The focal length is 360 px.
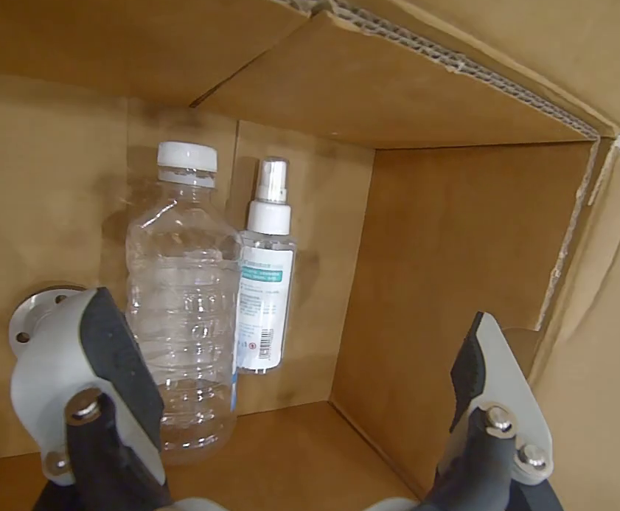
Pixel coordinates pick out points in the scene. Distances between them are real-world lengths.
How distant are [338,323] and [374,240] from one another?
0.075 metres

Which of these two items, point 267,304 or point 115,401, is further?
point 267,304

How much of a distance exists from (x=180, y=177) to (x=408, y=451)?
0.746 ft

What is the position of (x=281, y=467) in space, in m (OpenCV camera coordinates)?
(-0.019, 0.142, 0.221)

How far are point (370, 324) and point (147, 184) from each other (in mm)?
185

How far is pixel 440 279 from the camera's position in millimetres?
229

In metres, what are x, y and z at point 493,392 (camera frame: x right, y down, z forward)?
(0.049, 0.036, 0.090)

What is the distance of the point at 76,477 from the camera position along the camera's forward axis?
0.204 feet

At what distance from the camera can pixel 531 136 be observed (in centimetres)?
17.9

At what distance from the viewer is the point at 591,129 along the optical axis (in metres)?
0.160

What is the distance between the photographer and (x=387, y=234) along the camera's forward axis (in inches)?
10.55

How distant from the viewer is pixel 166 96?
18.9cm

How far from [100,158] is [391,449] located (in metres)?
0.267

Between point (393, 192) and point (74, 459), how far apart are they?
0.246m

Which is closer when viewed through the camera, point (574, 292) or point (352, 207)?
point (574, 292)

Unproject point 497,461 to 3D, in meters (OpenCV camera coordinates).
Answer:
(0.040, 0.044, 0.070)

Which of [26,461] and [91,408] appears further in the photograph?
[26,461]

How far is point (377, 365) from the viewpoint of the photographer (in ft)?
0.870

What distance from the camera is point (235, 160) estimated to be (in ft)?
0.752

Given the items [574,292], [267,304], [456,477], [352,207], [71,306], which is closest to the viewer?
[456,477]

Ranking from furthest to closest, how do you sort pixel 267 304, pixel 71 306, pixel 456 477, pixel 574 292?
pixel 267 304 → pixel 574 292 → pixel 71 306 → pixel 456 477

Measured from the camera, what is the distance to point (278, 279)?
0.219 metres

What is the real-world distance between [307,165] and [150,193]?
10.7 cm
